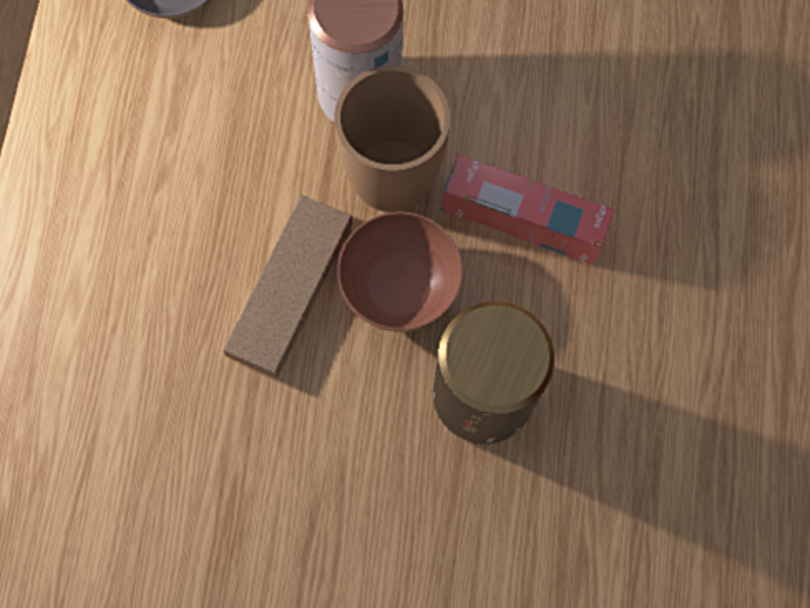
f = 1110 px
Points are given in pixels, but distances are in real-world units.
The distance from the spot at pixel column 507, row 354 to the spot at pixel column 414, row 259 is 6.2 in.
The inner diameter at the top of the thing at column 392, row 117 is 2.8 in.
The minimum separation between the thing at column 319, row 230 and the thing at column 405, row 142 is 0.6 in.
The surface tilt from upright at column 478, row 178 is 90°.
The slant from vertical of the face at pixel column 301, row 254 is 90°.
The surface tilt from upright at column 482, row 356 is 90°.
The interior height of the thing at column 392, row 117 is 3.6 in.
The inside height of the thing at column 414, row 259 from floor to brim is 1.3 in.
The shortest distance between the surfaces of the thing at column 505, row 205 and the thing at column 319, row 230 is 2.7 in.
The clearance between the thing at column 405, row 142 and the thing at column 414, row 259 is 0.4 in.
